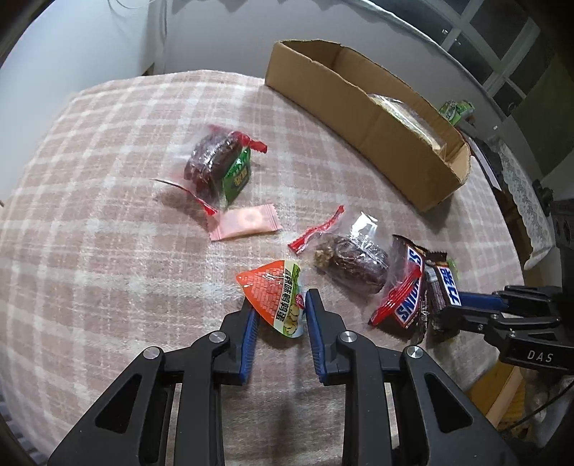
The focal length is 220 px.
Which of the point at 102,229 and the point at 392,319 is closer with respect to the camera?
the point at 102,229

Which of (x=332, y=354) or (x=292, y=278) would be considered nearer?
(x=332, y=354)

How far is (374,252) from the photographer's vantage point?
0.133 meters

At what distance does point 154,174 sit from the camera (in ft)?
0.480

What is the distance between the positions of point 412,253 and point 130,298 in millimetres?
199

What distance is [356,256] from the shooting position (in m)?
0.133

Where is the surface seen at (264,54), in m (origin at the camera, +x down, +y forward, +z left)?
(-0.563, 0.500, 0.056)

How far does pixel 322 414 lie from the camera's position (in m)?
0.105

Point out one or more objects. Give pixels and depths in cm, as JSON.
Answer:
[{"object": "green box", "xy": [237, 176], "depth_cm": 14.4}, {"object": "cardboard box", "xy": [362, 118], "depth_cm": 18.1}, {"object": "pink sachet", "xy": [248, 226], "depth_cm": 14.5}]

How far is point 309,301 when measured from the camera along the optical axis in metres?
0.106

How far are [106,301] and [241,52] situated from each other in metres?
0.715

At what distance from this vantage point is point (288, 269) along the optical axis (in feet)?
0.387

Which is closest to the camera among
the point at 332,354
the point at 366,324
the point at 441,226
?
the point at 332,354

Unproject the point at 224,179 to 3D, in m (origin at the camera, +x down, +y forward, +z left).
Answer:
(-0.037, 0.132, 0.037)

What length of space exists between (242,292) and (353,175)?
148mm

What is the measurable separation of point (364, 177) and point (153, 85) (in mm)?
276

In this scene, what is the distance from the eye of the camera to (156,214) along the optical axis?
0.440 feet

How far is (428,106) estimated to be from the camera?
0.773 ft
